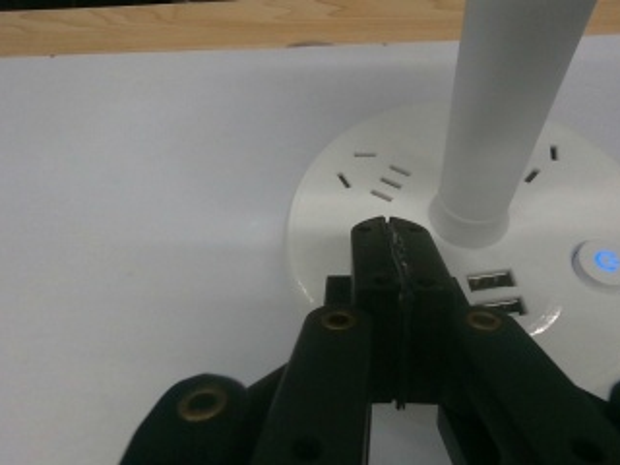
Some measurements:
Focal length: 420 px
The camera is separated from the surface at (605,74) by 20.6 centimetres.
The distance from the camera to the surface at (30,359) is 15.4 centimetres.
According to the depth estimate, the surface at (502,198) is 11.1 centimetres from the camera.
